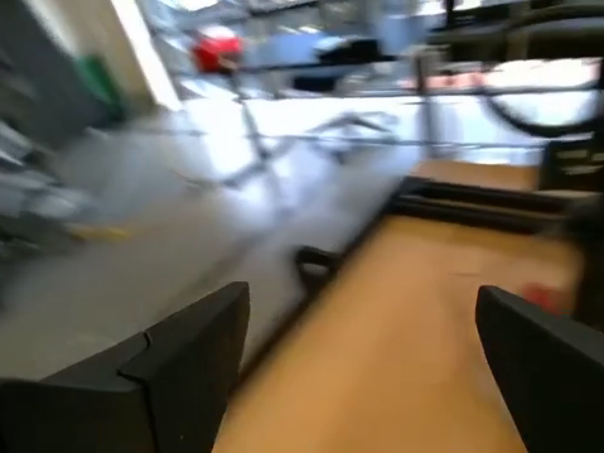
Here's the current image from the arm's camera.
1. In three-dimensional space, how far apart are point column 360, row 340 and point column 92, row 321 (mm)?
1969 millimetres.
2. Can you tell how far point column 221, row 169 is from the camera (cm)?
320.5 centimetres.
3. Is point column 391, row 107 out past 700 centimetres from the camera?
No.
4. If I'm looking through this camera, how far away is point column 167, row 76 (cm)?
506.9 centimetres.
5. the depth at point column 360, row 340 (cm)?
44.5 centimetres.
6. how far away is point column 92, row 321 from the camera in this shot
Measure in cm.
204.7 centimetres.
